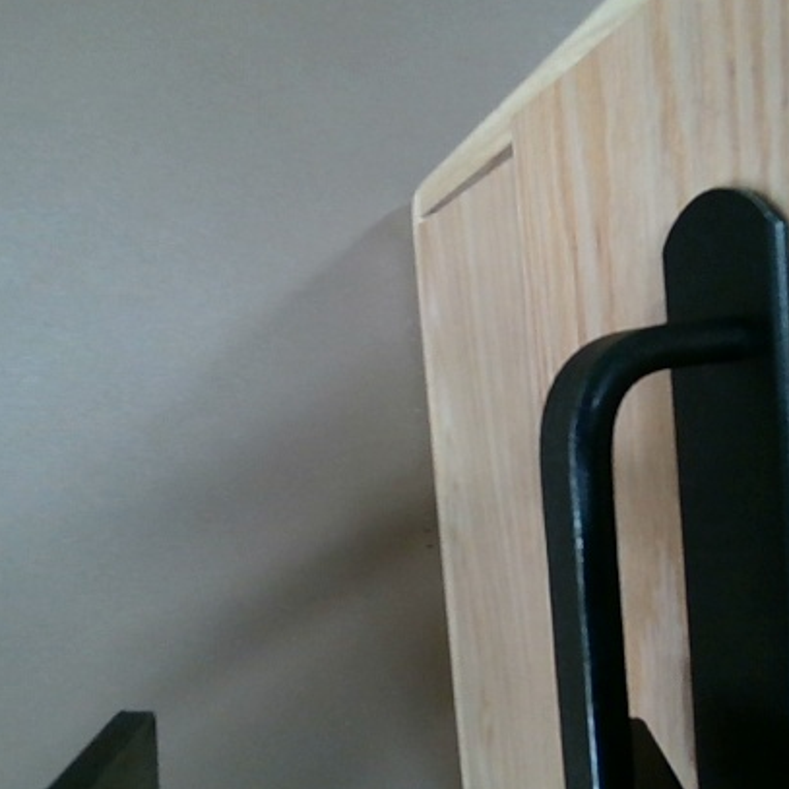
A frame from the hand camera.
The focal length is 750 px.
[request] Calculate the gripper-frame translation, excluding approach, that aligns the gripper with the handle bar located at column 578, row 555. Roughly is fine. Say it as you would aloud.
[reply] three centimetres to the right, then four centimetres up
